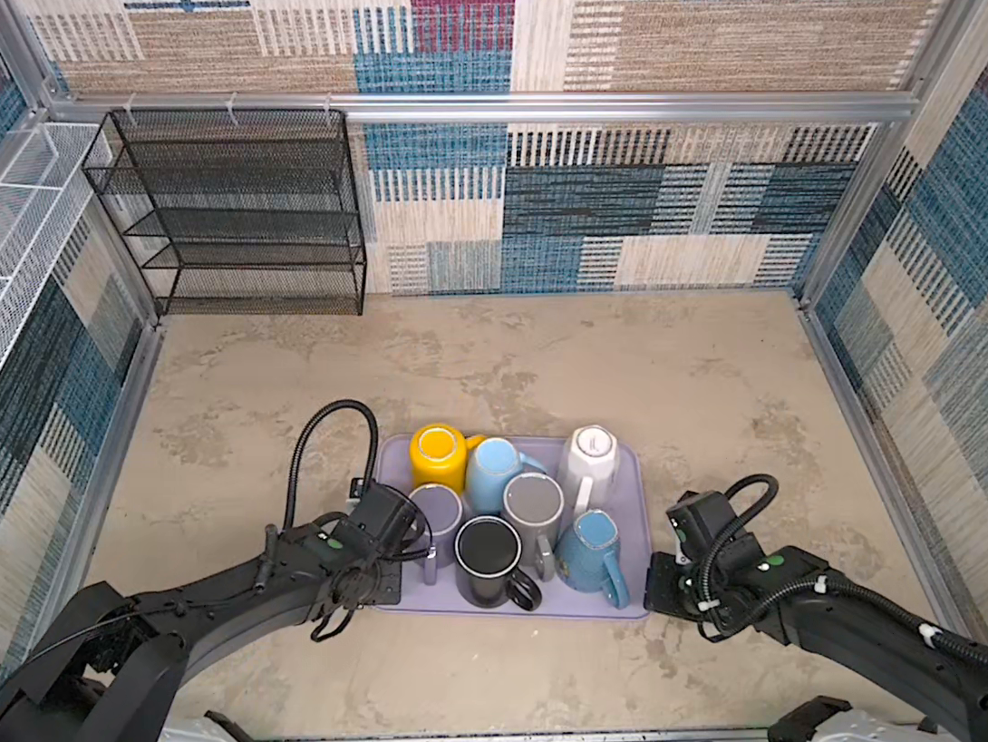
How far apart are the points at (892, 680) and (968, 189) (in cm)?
67.0
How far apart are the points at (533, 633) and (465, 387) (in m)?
0.398
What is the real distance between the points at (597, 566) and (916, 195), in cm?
70.1
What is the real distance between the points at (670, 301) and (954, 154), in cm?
45.4
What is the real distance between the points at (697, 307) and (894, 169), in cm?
35.4
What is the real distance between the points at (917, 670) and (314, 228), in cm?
98.1
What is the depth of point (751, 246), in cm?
120.5
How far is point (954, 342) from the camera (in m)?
0.917
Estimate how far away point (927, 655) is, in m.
0.497
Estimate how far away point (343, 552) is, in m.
0.654
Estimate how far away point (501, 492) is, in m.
0.863
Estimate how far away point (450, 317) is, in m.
1.223
